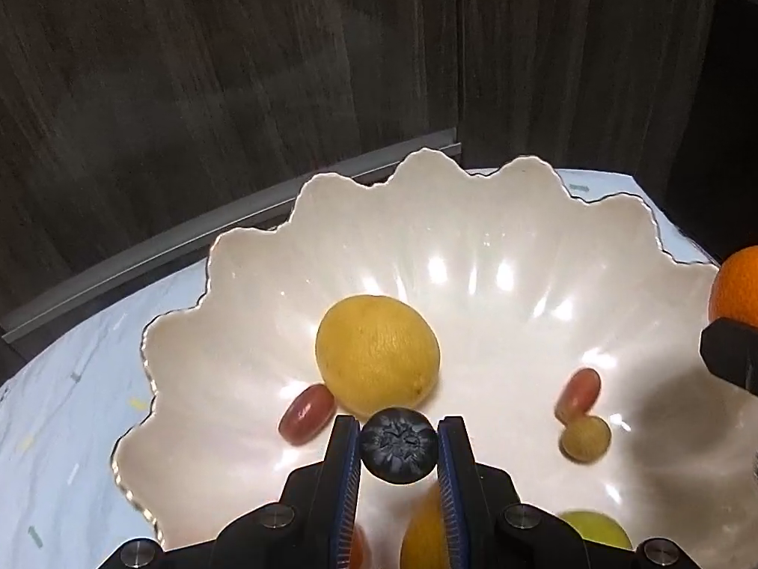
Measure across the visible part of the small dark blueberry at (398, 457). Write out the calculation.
Actual span ≈ 2.1 cm
Endpoints: (398, 407), (398, 484)
Span in pixels = 484 − 407 = 77 px
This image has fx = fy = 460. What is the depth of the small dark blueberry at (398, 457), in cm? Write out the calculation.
Distance from the camera = focal length × actual span / span in pixels = 460 × 2.1 / 77 = 12.5 cm
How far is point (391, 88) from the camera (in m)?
0.417
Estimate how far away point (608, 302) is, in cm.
23.2
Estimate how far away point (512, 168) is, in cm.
24.8
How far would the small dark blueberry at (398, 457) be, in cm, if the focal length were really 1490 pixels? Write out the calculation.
Distance from the camera = focal length × actual span / span in pixels = 1490 × 2.1 / 77 = 40.6 cm
